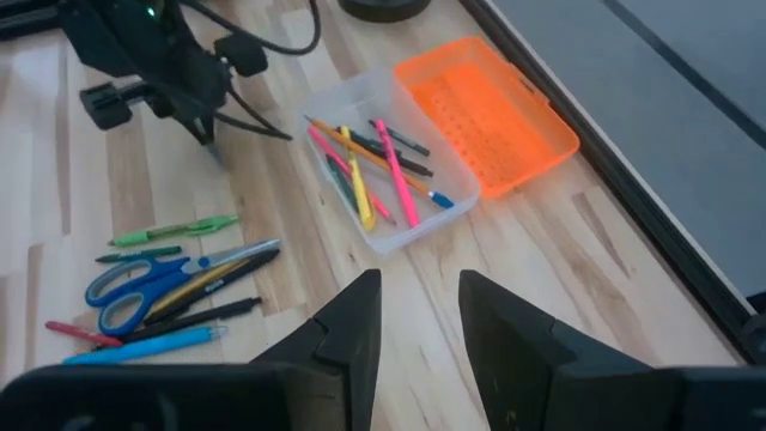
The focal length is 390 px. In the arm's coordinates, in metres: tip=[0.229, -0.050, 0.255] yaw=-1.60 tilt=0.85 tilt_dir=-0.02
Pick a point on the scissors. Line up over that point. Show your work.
Scissors: pixel (169, 274)
Going straight down, the gripper lands at: (397, 381)
Offset right in the picture ≈ -0.230 m
Offset up in the picture ≈ 0.097 m
Picture right, in the arm's axes = (cos(yaw), sin(yaw)) = (cos(-1.60), sin(-1.60)) = (-0.029, -1.000)
Picture up, in the arm's axes = (-sin(yaw), cos(yaw)) = (1.000, -0.029)
Move = offset right × picture right + offset up × picture up = -0.230 × (-0.029, -1.000) + 0.097 × (1.000, -0.029) = (0.104, 0.227) m
Goal = tip + move = (0.229, -0.050) + (0.104, 0.227) = (0.333, 0.177) m
Distance to move = √(0.104² + 0.227²) = 0.250 m
Lined up before the move (within 0.02 m)? 0.250 ≥ 0.02, so no
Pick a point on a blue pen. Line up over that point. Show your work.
Blue pen: pixel (189, 337)
Going straight down, the gripper lands at: (397, 381)
Offset right in the picture ≈ -0.195 m
Offset up in the picture ≈ 0.036 m
Picture right, in the arm's axes = (cos(yaw), sin(yaw)) = (cos(-1.60), sin(-1.60)) = (-0.029, -1.000)
Picture up, in the arm's axes = (-sin(yaw), cos(yaw)) = (1.000, -0.029)
Move = offset right × picture right + offset up × picture up = -0.195 × (-0.029, -1.000) + 0.036 × (1.000, -0.029) = (0.042, 0.194) m
Goal = tip + move = (0.229, -0.050) + (0.042, 0.194) = (0.271, 0.144) m
Distance to move = √(0.042² + 0.194²) = 0.198 m
Lined up before the move (within 0.02 m)? 0.198 ≥ 0.02, so no
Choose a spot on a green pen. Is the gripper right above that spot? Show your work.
Green pen: pixel (208, 225)
Going straight down, the gripper lands at: (397, 381)
Offset right in the picture ≈ -0.203 m
Offset up in the picture ≈ 0.154 m
Picture right, in the arm's axes = (cos(yaw), sin(yaw)) = (cos(-1.60), sin(-1.60)) = (-0.029, -1.000)
Picture up, in the arm's axes = (-sin(yaw), cos(yaw)) = (1.000, -0.029)
Move = offset right × picture right + offset up × picture up = -0.203 × (-0.029, -1.000) + 0.154 × (1.000, -0.029) = (0.160, 0.199) m
Goal = tip + move = (0.229, -0.050) + (0.160, 0.199) = (0.389, 0.149) m
Distance to move = √(0.160² + 0.199²) = 0.255 m
Lined up (within 0.02 m)? 0.255 ≥ 0.02, so no
